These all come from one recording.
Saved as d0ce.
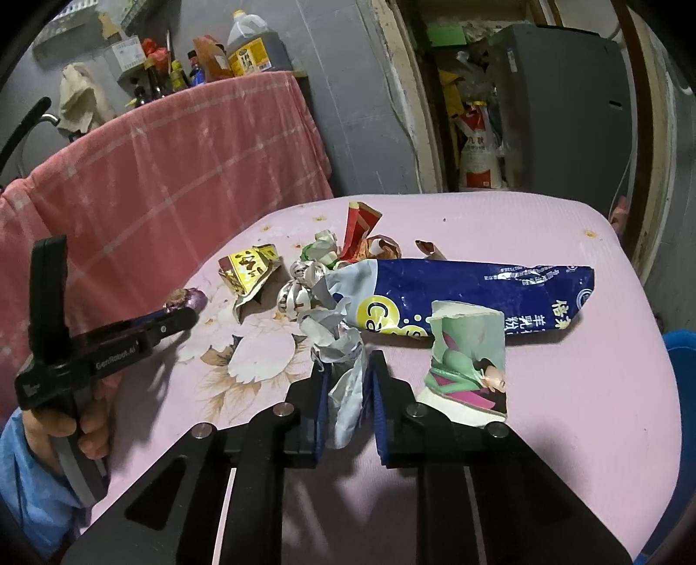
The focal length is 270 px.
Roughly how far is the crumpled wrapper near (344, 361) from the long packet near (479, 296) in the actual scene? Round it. 3 inches
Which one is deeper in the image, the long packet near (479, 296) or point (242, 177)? Point (242, 177)
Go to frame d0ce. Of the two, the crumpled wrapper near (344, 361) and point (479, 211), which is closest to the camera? The crumpled wrapper near (344, 361)
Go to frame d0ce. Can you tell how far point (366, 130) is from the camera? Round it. 22 inches
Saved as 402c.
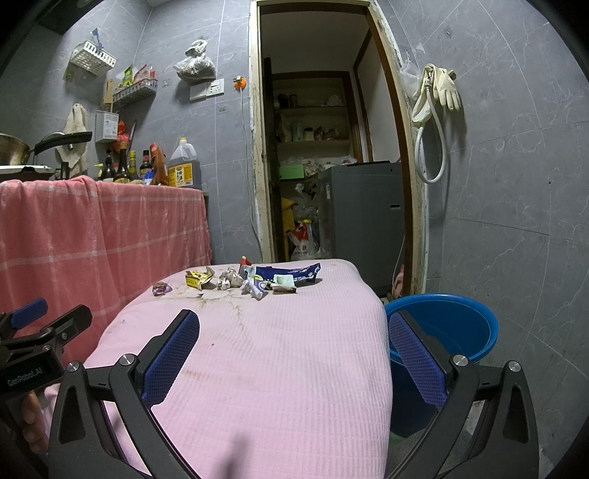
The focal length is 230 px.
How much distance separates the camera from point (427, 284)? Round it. 38 inches
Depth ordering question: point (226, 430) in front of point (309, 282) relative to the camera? Yes
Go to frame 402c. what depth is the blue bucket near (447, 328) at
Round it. 17 inches
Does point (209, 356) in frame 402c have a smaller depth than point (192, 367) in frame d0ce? No
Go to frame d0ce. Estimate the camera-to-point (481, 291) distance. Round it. 5 inches
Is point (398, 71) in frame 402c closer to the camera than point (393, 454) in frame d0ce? No
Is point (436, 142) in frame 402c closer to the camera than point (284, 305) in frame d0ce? No
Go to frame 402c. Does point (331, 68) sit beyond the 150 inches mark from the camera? No
